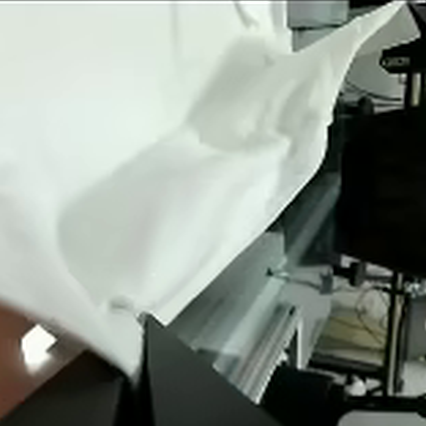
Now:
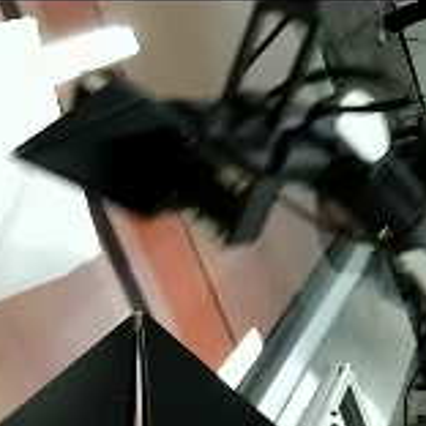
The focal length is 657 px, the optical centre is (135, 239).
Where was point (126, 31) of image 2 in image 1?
out of view
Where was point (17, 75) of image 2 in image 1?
out of view
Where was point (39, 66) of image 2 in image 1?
out of view
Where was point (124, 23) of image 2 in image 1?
out of view
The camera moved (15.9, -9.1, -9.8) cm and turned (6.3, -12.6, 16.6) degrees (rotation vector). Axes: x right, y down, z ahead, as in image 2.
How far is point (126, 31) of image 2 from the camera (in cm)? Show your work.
Same point in image 1: out of view, so can't triangulate
Depth ≈ 70.0 cm
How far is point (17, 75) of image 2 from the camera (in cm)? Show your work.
Same point in image 1: out of view, so can't triangulate
Depth ≈ 56.2 cm
